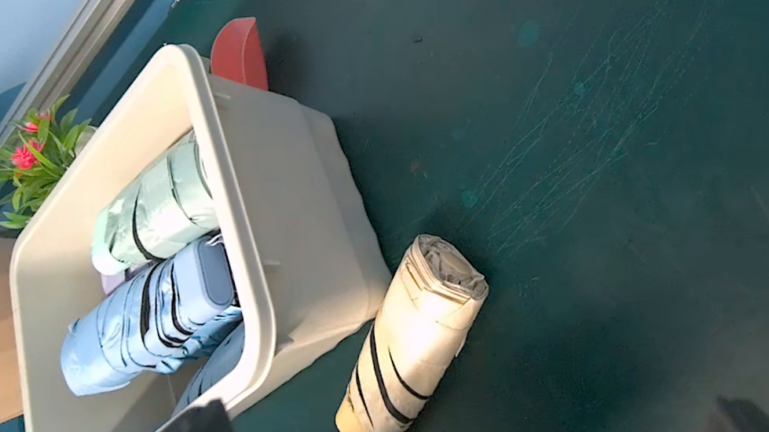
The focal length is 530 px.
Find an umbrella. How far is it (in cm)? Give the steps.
Position in the image: (414, 342)
Endpoints: (364, 345), (440, 381)
Size in the image = √((440 − 364)² + (381 − 345)²) = 84 px
Actual size ≈ 5.9 cm
Distance = focal length × actual size / size in the image = 530 × 5.9 / 84 = 37.2 cm
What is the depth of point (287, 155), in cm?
37.9
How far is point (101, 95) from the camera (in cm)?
67.7
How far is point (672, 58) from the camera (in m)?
0.315
